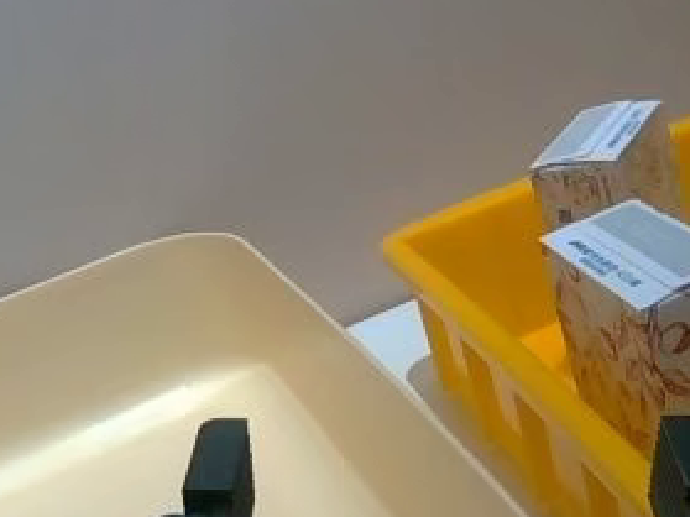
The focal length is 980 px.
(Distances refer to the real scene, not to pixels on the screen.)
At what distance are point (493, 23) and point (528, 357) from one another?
9.53 inches

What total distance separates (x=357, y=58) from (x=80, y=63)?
0.13m

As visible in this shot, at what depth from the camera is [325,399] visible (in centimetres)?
38.3

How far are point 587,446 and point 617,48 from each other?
32.4 cm

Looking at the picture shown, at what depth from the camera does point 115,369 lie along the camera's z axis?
1.560ft

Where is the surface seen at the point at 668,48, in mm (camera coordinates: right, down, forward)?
(180, -116, 527)

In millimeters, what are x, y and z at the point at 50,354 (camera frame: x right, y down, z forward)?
(-136, 45, 465)

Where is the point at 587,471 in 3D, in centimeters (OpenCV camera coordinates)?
(6.8, 6.0, 26.9)

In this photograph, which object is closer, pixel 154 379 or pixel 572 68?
pixel 154 379

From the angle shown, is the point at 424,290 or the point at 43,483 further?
the point at 43,483

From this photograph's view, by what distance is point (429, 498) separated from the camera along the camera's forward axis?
290 millimetres

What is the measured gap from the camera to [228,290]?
0.47 m

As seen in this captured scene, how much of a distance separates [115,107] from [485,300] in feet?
0.62

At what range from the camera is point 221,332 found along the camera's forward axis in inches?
18.93

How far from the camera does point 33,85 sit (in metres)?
0.44

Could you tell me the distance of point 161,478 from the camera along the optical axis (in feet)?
1.41

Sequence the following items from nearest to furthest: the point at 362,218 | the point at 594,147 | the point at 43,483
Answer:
1. the point at 594,147
2. the point at 43,483
3. the point at 362,218

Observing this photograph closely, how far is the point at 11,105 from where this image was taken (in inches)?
17.30

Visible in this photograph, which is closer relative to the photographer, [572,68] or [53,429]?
[53,429]

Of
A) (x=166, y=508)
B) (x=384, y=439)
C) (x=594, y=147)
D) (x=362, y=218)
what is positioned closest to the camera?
(x=384, y=439)

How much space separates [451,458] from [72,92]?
0.27 meters

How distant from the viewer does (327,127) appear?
0.48m

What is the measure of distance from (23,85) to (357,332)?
20.0 cm
